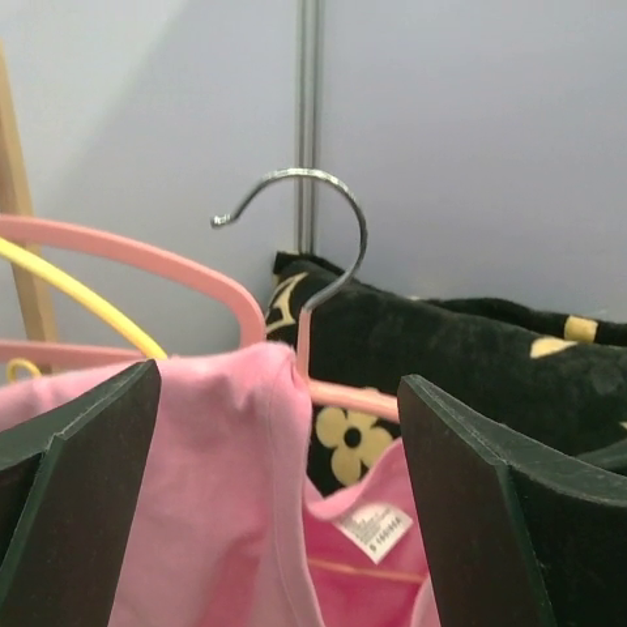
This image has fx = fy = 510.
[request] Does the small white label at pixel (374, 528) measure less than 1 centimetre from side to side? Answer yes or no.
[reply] No.
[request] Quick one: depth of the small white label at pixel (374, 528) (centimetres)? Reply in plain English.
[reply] The small white label at pixel (374, 528) lies at roughly 24.2 centimetres from the camera.
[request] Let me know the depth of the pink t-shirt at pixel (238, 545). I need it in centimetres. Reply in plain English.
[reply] The pink t-shirt at pixel (238, 545) appears at a camera distance of 22.9 centimetres.
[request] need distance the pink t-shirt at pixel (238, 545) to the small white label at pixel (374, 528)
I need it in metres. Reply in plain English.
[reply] The direct distance between the pink t-shirt at pixel (238, 545) and the small white label at pixel (374, 528) works out to 0.065 metres.
